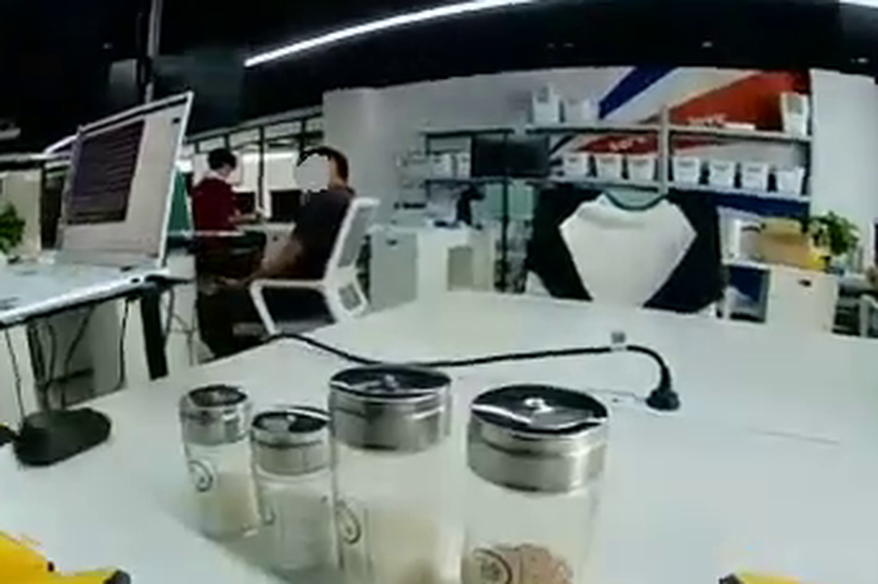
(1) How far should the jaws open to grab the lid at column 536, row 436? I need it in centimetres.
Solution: The lid at column 536, row 436: about 5.2 cm.
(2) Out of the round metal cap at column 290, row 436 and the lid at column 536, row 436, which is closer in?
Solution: The lid.
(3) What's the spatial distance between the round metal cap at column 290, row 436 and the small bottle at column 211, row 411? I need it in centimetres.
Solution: roughly 6.3 cm
